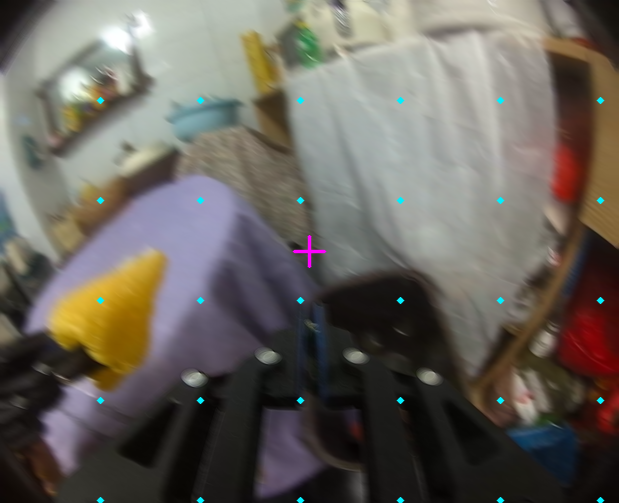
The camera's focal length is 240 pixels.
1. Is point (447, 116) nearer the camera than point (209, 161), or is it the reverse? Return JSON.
{"answer": "point (447, 116)"}
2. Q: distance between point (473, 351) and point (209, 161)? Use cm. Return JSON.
{"answer_cm": 95.5}
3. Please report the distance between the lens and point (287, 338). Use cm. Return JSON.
{"answer_cm": 9.3}
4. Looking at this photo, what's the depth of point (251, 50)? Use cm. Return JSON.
{"answer_cm": 82.0}
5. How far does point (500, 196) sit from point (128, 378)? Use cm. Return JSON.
{"answer_cm": 40.5}
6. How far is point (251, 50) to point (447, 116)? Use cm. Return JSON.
{"answer_cm": 109.4}
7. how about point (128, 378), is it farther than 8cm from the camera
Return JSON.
{"answer": true}
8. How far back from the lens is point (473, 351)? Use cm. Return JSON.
{"answer_cm": 29.2}
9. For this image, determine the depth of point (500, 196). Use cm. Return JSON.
{"answer_cm": 18.9}
